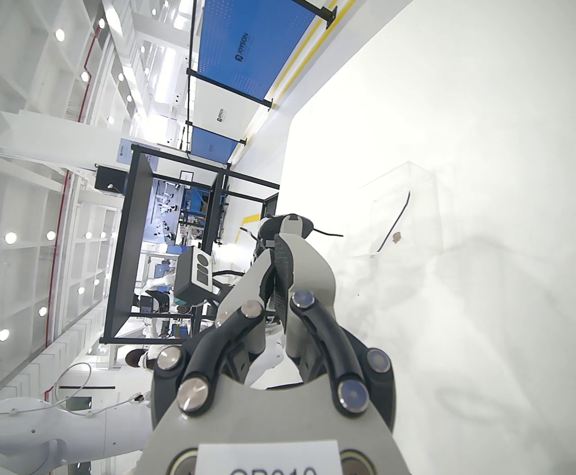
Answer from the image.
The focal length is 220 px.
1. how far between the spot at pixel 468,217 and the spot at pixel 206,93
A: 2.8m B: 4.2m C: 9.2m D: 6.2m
B
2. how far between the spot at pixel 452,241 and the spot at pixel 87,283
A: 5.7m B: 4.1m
A
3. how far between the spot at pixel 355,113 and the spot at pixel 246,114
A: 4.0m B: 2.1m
A
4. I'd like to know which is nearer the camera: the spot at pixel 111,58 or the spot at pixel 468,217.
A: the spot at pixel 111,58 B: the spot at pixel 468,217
B
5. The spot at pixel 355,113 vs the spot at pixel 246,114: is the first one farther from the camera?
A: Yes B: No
B
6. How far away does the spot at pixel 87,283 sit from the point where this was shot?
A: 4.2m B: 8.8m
A
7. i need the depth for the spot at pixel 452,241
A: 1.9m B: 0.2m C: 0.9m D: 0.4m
B
